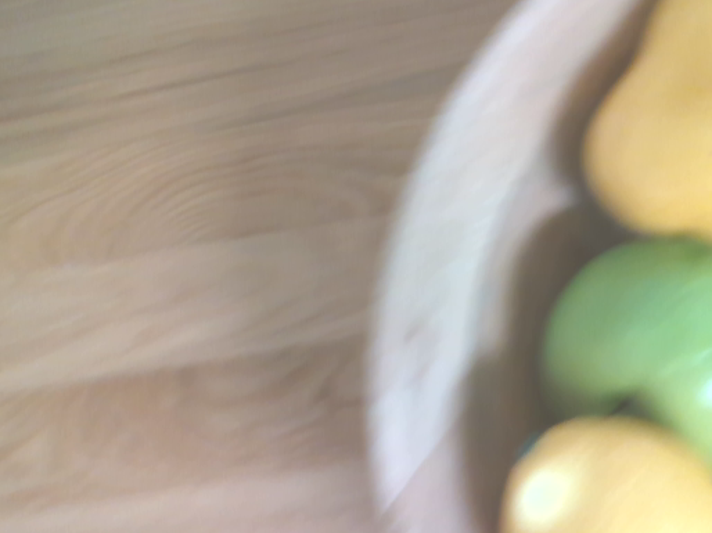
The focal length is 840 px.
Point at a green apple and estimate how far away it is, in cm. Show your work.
Position in the image: (680, 331)
Opposite edges: (653, 418), (709, 245)
Size in pixels = sqrt((709 - 653)**2 + (418 - 245)**2) = 182 px
Real size ~ 5.4 cm
Depth = focal length * real size / size in pixels = 840 * 5.4 / 182 = 24.9 cm
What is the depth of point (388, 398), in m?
0.263
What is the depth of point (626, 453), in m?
0.224
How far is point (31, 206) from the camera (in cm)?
37.0
